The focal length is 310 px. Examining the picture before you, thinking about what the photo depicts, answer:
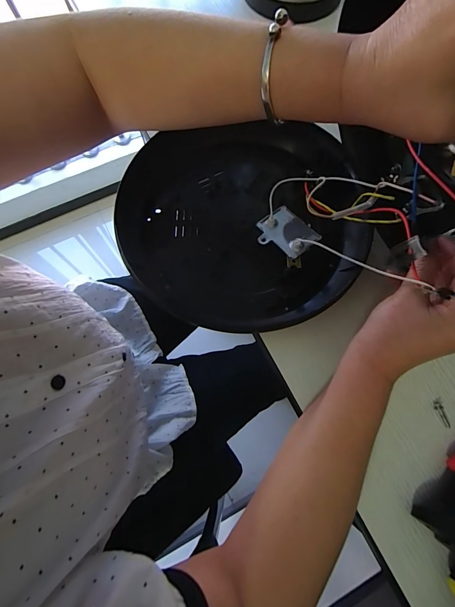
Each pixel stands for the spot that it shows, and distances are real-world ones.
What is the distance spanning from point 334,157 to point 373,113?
0.158 metres

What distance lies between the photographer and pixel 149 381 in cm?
49.1

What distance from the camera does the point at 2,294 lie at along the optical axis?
0.229m

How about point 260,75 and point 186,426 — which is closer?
point 260,75

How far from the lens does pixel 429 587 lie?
9.80 inches

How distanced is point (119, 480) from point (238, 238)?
0.258 meters

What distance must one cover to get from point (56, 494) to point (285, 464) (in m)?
0.169

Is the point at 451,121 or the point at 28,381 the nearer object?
the point at 451,121

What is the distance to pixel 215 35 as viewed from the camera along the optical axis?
204 mm

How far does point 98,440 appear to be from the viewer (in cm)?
25.5

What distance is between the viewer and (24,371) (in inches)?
9.24

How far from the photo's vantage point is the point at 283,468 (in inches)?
9.92

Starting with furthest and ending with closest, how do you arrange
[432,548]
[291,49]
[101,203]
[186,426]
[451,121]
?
1. [101,203]
2. [186,426]
3. [432,548]
4. [291,49]
5. [451,121]

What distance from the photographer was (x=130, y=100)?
23.8 centimetres

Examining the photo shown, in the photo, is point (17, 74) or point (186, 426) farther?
point (186, 426)

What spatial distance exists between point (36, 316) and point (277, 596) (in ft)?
0.872

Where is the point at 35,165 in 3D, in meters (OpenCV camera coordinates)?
(-0.156, -0.112, 0.253)

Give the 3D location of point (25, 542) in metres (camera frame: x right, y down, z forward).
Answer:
(-0.121, 0.143, 0.186)

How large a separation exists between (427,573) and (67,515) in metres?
0.286

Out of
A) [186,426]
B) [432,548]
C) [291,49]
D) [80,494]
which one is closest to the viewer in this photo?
[291,49]

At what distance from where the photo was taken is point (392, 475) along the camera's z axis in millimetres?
279

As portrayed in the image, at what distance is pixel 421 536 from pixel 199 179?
0.406m

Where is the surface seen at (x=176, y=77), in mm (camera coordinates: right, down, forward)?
(-37, -161, 221)
